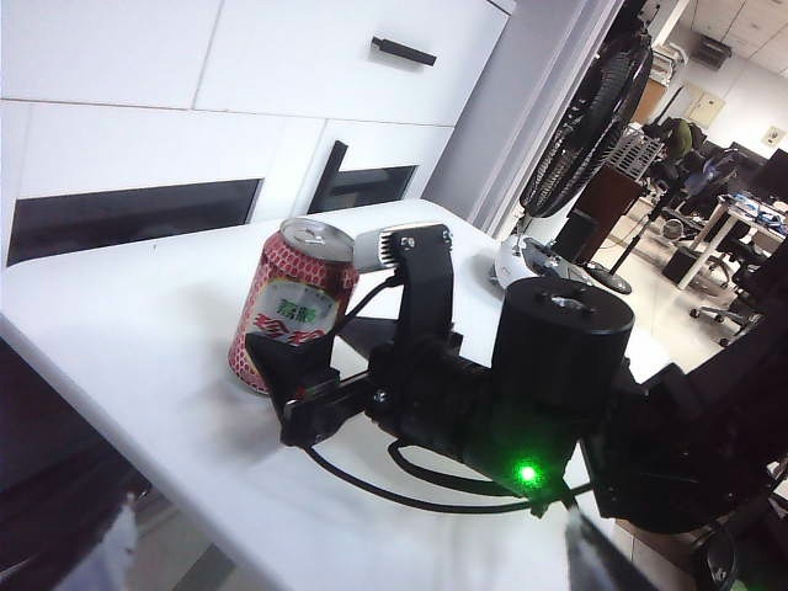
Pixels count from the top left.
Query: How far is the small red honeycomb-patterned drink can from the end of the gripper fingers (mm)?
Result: 238mm.
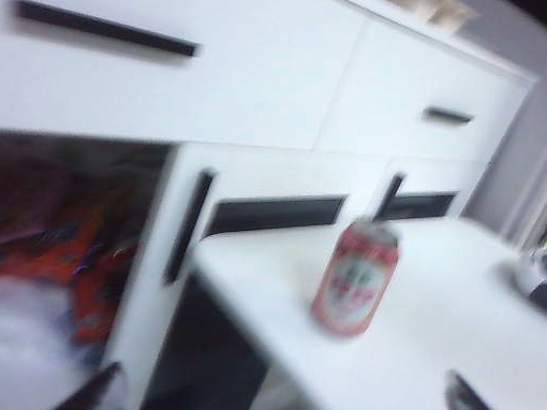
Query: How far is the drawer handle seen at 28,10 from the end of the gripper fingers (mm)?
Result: 357mm.
